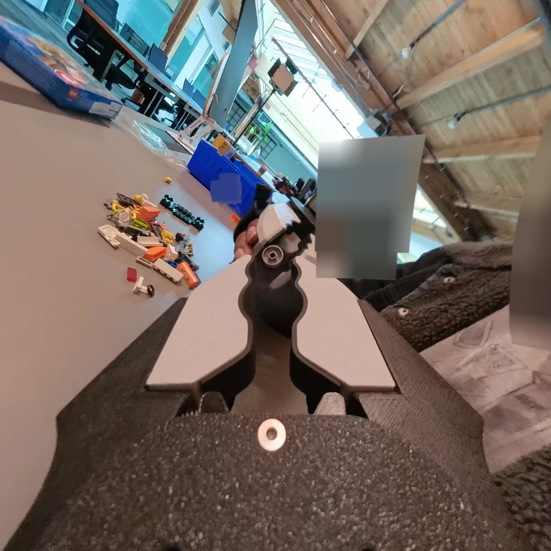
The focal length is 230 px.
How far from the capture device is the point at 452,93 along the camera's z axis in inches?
131.83

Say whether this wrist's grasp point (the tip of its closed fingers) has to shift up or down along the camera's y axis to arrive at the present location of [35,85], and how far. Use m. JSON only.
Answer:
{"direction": "up", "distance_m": 0.291}

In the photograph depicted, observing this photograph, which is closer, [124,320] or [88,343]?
[88,343]

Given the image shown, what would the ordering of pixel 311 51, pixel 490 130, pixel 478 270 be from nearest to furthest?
pixel 478 270, pixel 490 130, pixel 311 51

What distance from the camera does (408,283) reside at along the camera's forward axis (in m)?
0.350

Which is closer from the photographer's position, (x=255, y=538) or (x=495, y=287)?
(x=255, y=538)

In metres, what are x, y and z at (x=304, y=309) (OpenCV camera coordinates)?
(0.011, 0.013, 0.088)

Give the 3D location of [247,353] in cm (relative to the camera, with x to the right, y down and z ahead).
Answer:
(-0.9, 2.4, 7.1)

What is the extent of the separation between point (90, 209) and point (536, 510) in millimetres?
435

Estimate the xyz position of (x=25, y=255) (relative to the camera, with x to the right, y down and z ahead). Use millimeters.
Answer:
(-182, -14, 169)

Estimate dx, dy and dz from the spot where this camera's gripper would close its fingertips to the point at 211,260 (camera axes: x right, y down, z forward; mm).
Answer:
(-103, -15, 231)

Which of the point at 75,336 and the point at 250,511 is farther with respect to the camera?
the point at 75,336

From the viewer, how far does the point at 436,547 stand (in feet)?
0.119

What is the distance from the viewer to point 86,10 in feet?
6.986

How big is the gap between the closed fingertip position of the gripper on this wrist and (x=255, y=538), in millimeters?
118

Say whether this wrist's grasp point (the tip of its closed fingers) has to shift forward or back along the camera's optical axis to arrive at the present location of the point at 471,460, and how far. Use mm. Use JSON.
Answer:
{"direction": "back", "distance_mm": 94}

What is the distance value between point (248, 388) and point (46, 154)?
352 millimetres

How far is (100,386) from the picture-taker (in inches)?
2.41

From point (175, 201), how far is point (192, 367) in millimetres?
453

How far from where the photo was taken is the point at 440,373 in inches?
9.26

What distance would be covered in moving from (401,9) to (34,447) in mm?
4854

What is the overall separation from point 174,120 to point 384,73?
12.554 ft

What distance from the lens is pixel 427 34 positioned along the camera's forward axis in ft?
9.746

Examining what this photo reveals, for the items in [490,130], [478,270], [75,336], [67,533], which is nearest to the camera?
[67,533]

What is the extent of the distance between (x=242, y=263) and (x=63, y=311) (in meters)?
0.141

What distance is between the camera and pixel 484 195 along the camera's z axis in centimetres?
446.7

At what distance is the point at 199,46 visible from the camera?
195.75 inches
